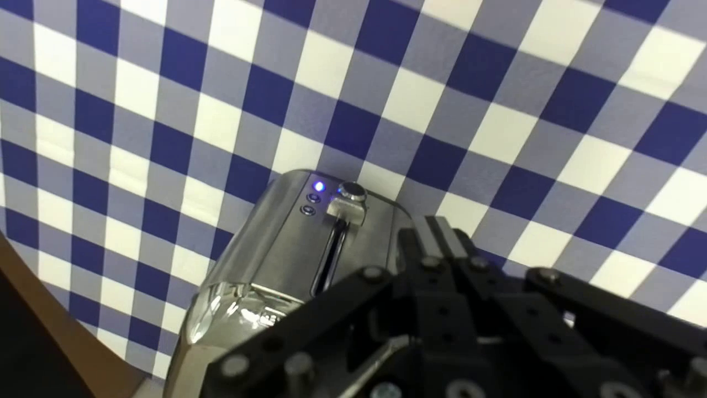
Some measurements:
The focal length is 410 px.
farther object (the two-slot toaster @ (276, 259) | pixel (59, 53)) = pixel (59, 53)
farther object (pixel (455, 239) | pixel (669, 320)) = pixel (455, 239)
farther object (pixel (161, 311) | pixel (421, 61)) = pixel (161, 311)
